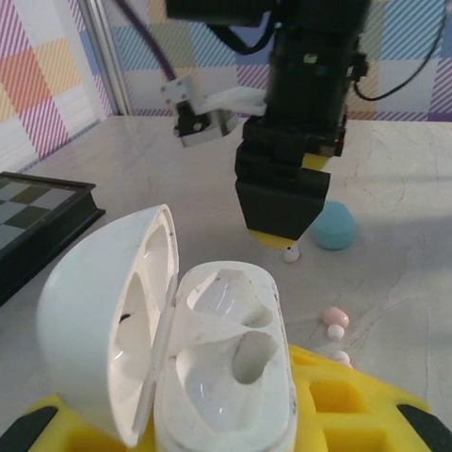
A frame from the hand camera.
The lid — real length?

It measures roughly 3.3 cm.

